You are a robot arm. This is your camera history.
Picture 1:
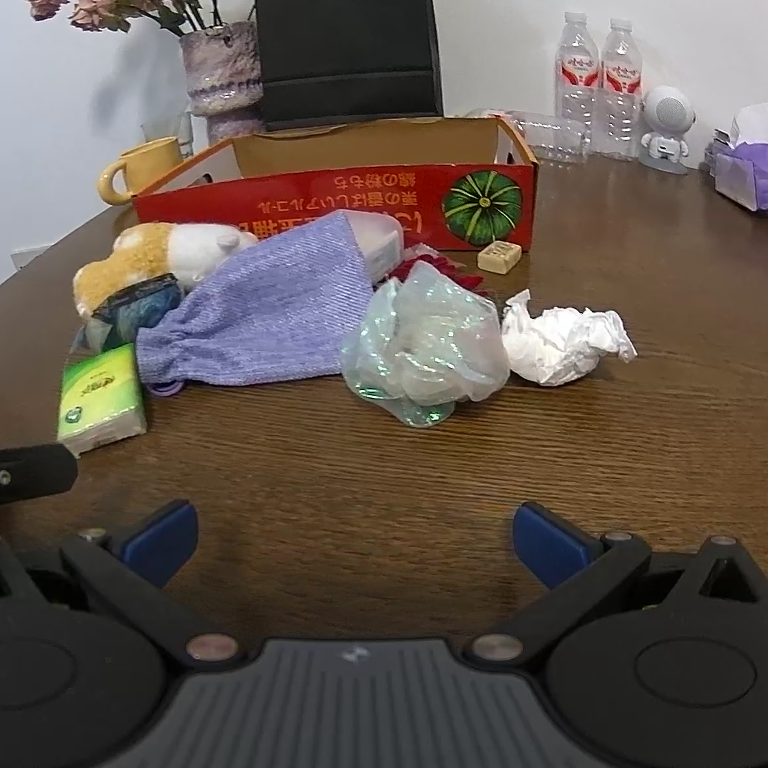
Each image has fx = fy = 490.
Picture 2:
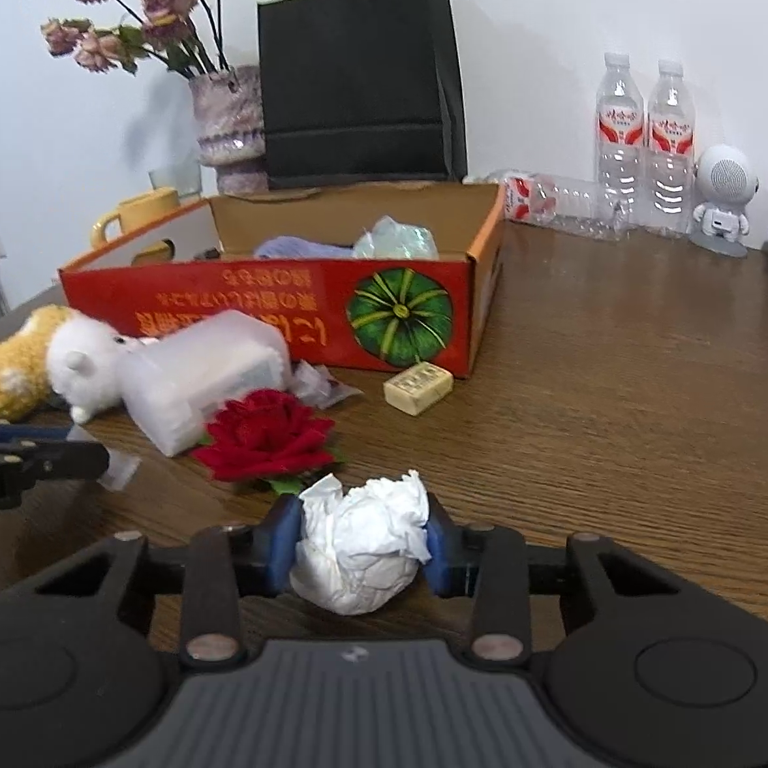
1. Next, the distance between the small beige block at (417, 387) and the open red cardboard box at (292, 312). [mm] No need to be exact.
89 millimeters
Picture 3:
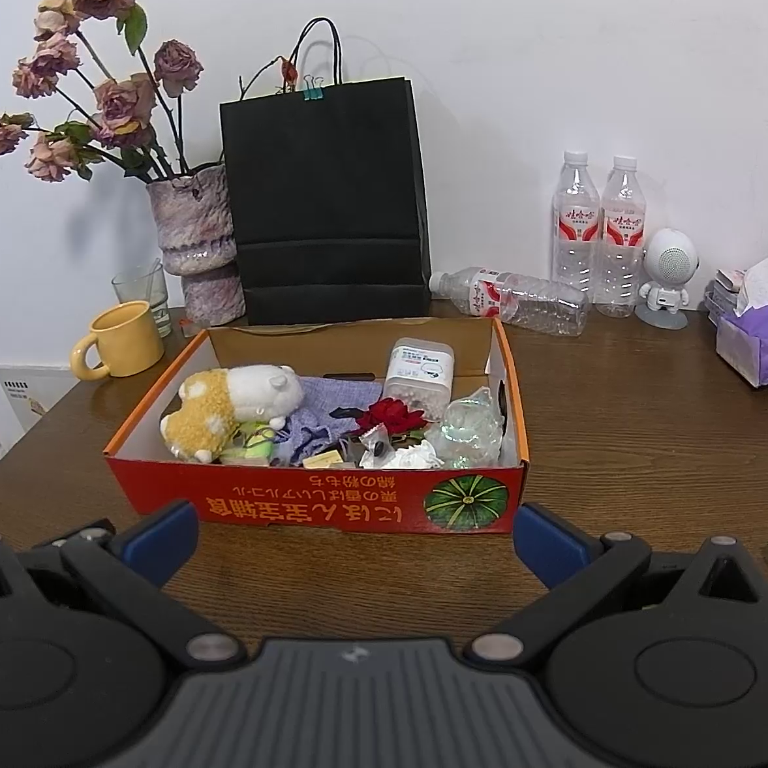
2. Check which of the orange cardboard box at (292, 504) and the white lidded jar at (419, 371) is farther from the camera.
the white lidded jar
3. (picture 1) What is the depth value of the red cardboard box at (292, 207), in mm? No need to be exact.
352 millimeters
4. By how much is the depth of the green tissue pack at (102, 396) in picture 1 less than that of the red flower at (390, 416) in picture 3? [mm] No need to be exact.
192 millimeters
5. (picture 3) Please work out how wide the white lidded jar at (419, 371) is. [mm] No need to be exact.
63 millimeters
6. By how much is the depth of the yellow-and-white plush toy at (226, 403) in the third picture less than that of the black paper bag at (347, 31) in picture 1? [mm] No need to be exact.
99 millimeters
